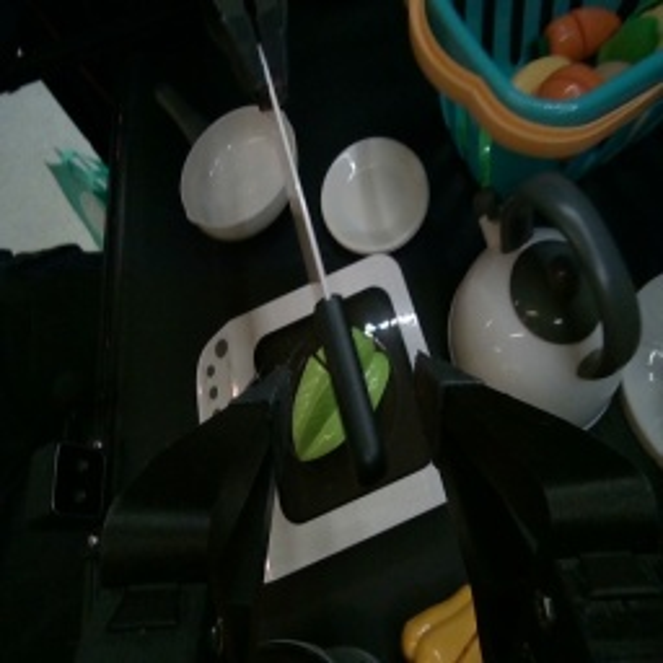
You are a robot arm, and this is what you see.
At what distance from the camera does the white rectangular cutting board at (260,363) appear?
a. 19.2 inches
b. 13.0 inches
b
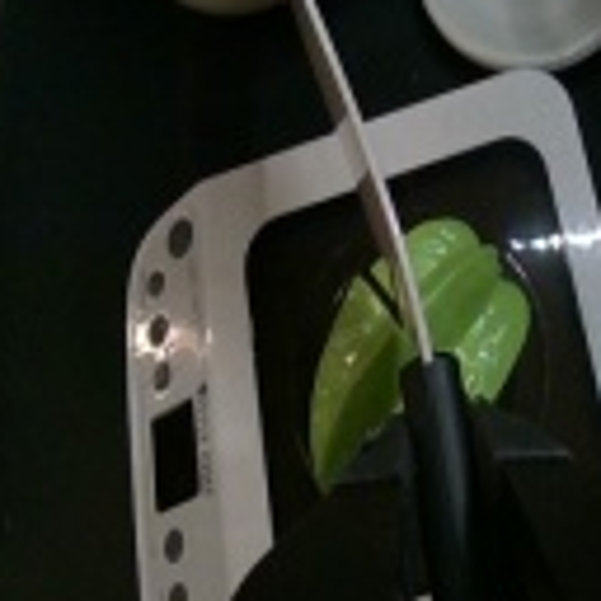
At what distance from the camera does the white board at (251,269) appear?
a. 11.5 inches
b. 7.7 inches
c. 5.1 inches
a
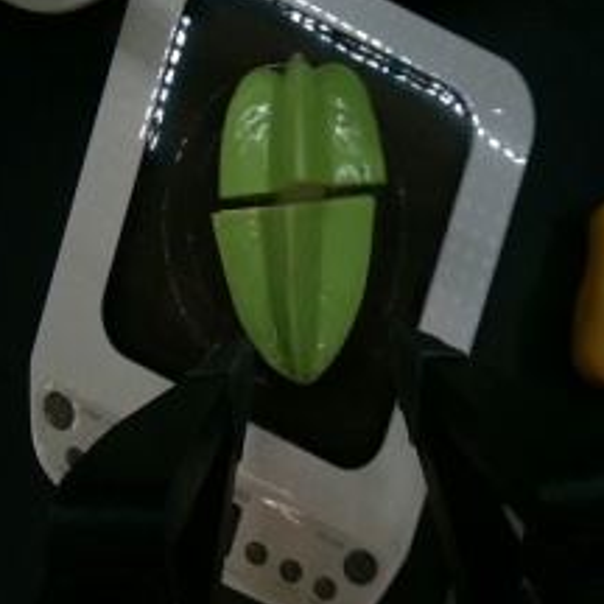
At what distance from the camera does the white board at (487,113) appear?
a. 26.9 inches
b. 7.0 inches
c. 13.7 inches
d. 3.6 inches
b
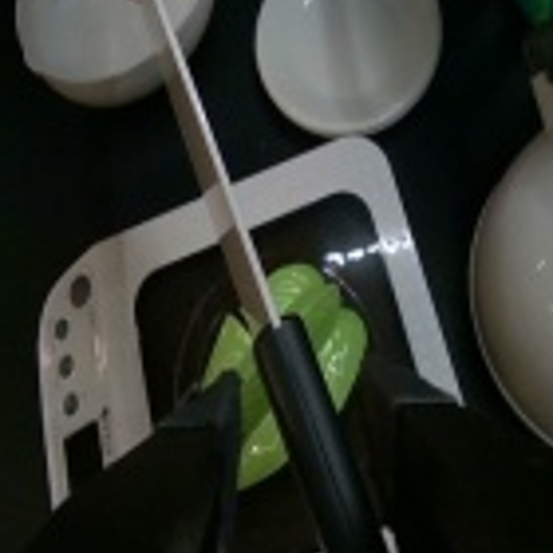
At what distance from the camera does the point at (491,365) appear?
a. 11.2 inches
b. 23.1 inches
a
